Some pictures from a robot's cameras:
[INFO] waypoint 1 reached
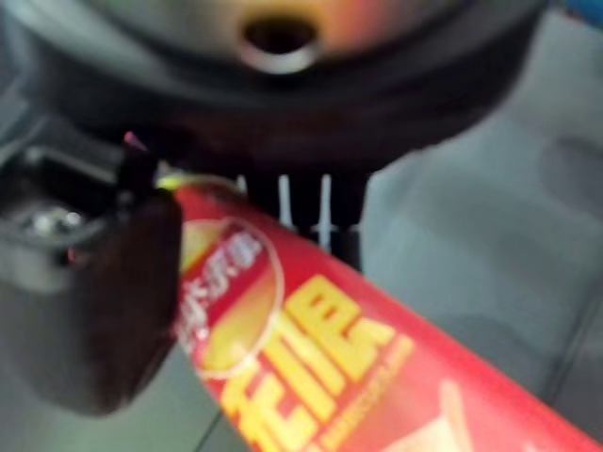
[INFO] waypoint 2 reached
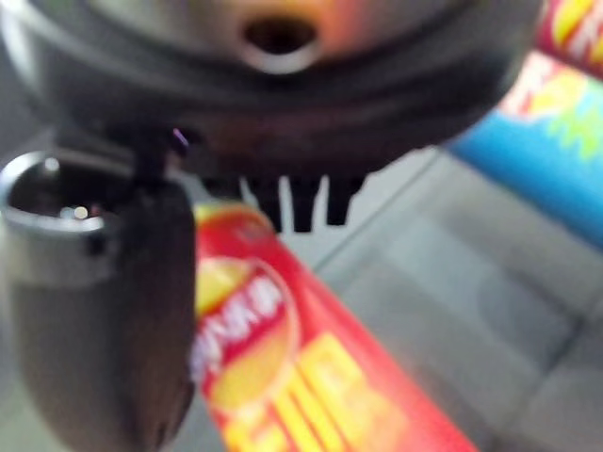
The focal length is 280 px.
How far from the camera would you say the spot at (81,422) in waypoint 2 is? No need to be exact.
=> Looks like 7 centimetres.
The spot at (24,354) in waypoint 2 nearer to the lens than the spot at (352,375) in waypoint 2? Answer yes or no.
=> Yes.
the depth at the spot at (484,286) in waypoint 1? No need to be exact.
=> About 22 centimetres from the camera.
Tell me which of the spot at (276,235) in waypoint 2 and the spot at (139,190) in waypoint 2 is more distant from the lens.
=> The spot at (276,235) in waypoint 2 is farther.
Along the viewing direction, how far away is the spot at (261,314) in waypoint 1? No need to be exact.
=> Maybe 7 centimetres.
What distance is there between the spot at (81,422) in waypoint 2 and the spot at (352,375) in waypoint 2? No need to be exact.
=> I'd say 7 centimetres.
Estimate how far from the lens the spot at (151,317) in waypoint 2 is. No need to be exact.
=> Depth: 7 centimetres.
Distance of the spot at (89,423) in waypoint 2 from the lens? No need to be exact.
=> I'd estimate 7 centimetres.
